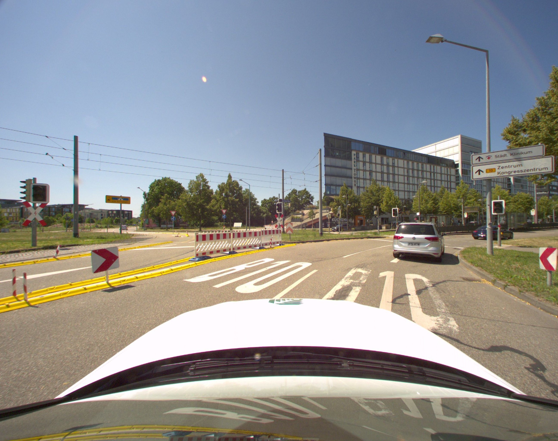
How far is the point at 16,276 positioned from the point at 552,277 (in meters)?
11.8

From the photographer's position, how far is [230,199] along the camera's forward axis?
4585cm

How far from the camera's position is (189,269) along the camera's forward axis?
6517 mm

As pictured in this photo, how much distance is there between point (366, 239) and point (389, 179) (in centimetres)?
6499

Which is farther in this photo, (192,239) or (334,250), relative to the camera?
(192,239)

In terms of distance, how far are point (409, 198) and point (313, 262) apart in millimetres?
84041

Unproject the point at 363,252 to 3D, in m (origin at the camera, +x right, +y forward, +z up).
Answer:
(4.27, 11.05, -1.71)

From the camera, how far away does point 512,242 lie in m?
16.2

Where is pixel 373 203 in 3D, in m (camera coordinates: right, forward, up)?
(23.17, 53.47, 4.01)

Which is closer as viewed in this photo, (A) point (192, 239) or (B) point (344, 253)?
(B) point (344, 253)

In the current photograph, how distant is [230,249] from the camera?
994cm

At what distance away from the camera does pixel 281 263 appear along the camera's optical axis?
774 centimetres

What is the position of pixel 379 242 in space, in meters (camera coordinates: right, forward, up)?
(7.51, 16.31, -1.79)

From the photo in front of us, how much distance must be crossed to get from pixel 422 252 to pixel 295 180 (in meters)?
20.0

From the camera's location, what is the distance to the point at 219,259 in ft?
26.9

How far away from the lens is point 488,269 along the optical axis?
6.23 metres

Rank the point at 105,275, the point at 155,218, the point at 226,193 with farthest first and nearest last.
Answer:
1. the point at 155,218
2. the point at 226,193
3. the point at 105,275

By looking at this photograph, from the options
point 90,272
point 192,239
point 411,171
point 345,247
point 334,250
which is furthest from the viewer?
point 411,171

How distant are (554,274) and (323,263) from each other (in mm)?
6235

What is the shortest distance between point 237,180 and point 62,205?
120 feet

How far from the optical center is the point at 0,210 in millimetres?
47851

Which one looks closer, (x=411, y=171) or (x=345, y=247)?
(x=345, y=247)

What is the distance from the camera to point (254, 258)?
869 cm
